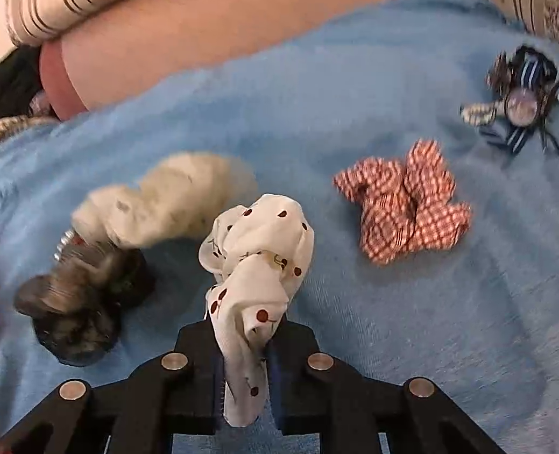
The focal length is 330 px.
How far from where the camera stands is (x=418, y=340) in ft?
0.52

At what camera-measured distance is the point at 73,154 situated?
1.245 feet

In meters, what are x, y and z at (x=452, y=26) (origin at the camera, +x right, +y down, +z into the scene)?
(0.265, -0.286, 0.371)

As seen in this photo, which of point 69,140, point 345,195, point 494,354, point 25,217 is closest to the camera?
point 494,354

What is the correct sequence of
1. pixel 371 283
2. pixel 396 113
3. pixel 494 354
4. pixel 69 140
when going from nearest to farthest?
pixel 494 354, pixel 371 283, pixel 396 113, pixel 69 140

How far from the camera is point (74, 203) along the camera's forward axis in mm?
311

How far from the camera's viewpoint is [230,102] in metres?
0.37

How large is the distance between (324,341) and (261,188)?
13.4 cm

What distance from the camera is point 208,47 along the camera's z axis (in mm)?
501

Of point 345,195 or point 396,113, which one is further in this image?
point 396,113

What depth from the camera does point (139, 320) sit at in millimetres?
202

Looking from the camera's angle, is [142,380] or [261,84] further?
[261,84]

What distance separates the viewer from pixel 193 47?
1.630 ft

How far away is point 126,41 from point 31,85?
0.31 meters

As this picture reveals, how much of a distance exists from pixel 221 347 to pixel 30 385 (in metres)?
0.21

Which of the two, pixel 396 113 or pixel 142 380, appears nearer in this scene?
pixel 142 380

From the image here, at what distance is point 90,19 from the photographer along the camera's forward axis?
17.50 inches

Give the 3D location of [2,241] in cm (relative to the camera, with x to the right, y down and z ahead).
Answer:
(-35.1, 2.4, 31.2)

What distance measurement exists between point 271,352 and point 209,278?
0.14 m

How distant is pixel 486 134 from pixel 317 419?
0.28m

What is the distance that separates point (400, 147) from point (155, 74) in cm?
46.5

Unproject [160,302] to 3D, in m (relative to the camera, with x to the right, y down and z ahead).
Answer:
(-0.080, 0.052, 0.210)

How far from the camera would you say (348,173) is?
0.21 m
